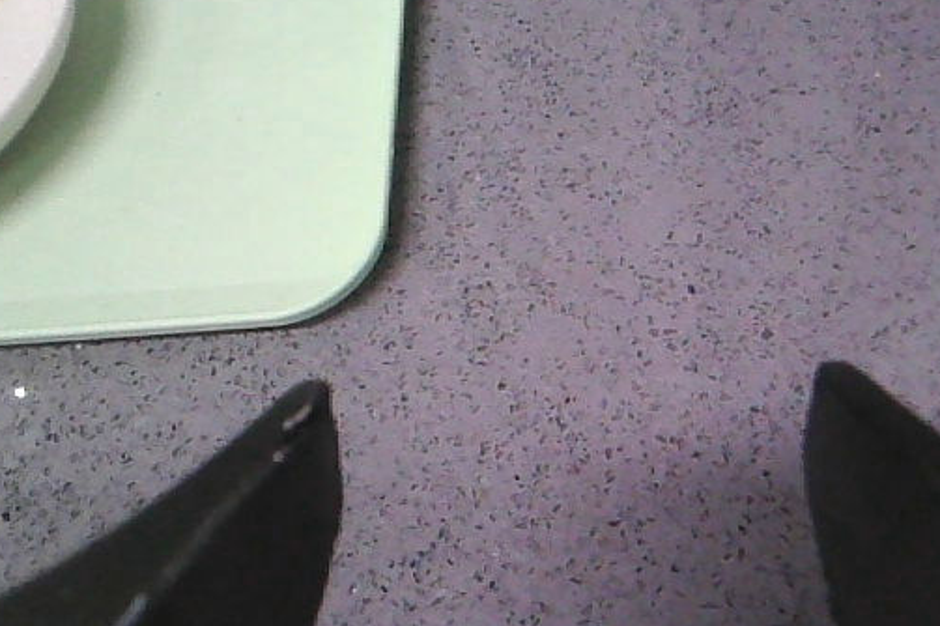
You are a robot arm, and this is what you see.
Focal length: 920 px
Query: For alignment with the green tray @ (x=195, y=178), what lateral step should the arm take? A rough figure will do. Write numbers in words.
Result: Left by one hundred thirty-nine millimetres.
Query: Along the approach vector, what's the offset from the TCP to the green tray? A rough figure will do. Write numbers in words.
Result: Two hundred fifteen millimetres.
